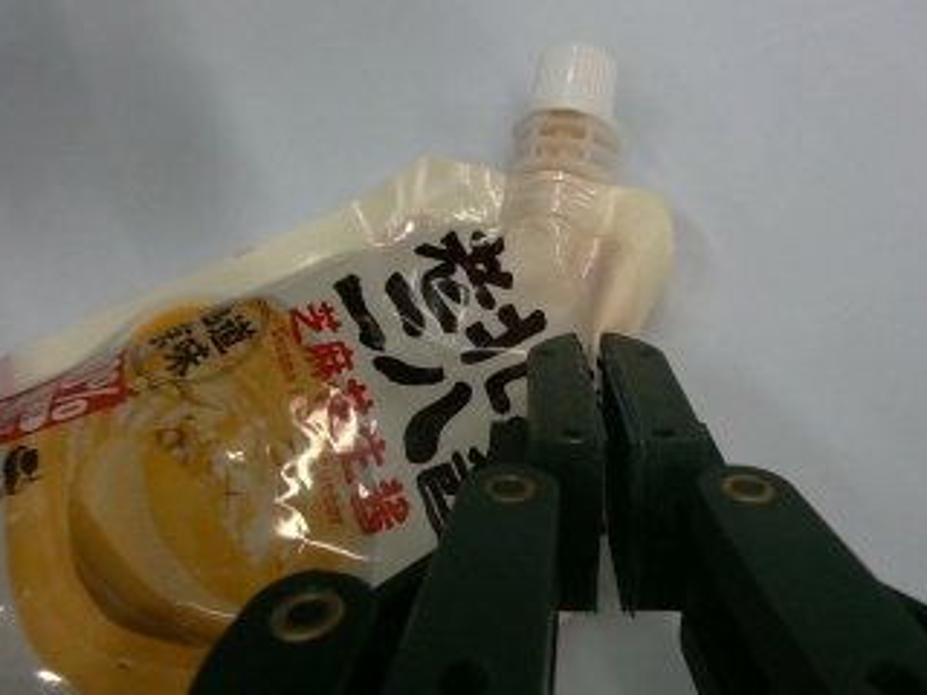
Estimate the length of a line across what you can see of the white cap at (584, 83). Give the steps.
True size ≈ 1.6 cm
Opposite edges: (537, 73), (611, 89)
Size in the image = sqrt((611 - 537)^2 + (89 - 73)^2) = 76 px
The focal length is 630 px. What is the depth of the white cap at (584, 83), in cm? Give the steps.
Distance from the camera = focal length * true size / size in the image = 630 * 1.6 / 76 = 13.3 cm
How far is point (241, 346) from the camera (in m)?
0.113
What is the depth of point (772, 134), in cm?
14.0
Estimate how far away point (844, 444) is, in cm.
11.6
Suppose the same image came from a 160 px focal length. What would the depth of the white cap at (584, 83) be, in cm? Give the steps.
Distance from the camera = focal length * true size / size in the image = 160 * 1.6 / 76 = 3.4 cm
